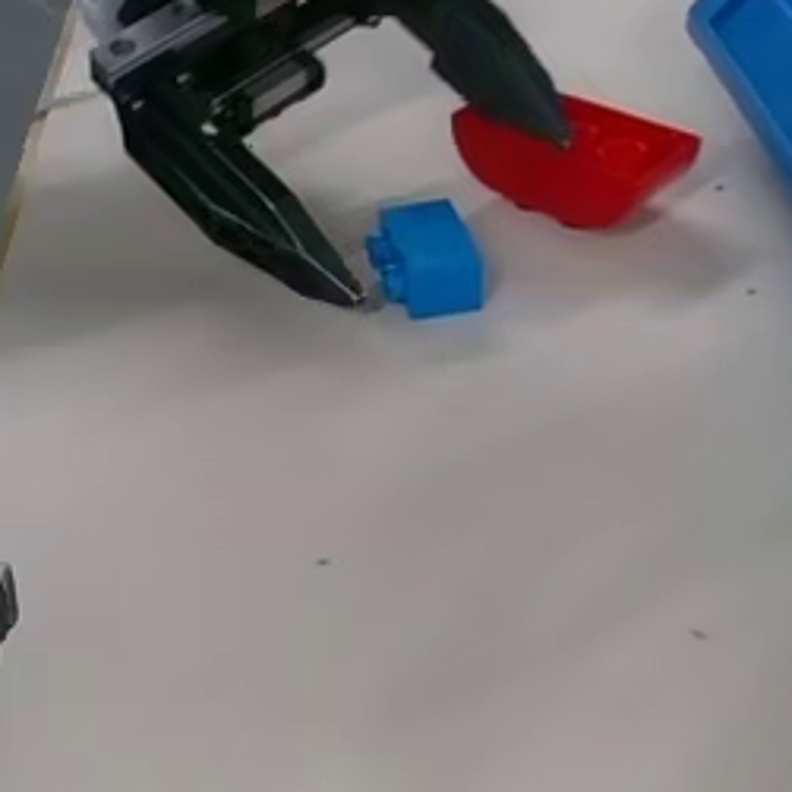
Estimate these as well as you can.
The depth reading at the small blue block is 0.306 m.
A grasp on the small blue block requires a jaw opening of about 0.026 m.
